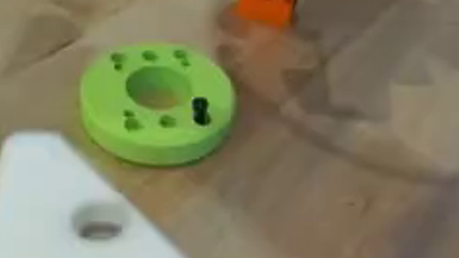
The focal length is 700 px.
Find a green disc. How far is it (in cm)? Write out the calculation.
Location: (153, 88)
Edges: (82, 105), (235, 105)
Size in pixels = 235 - 82 = 153 px
Actual size ~ 8.5 cm
Depth = focal length * actual size / size in pixels = 700 * 8.5 / 153 = 38.9 cm
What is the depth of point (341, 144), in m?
0.41
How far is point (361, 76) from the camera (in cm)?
45.6
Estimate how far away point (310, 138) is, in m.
0.41
